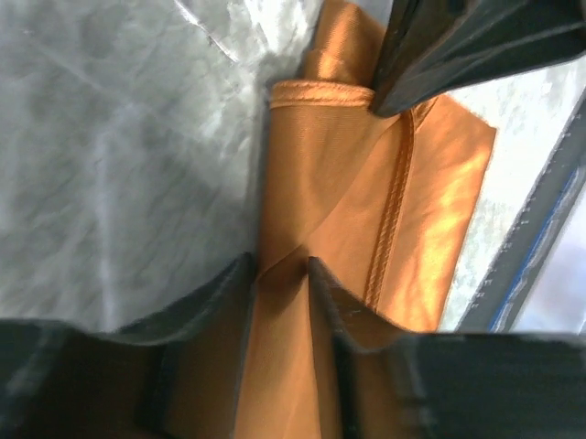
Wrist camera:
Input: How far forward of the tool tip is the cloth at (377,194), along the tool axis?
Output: About 5 cm, forward only.
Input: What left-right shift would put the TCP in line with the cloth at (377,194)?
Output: That's 5 cm to the right.
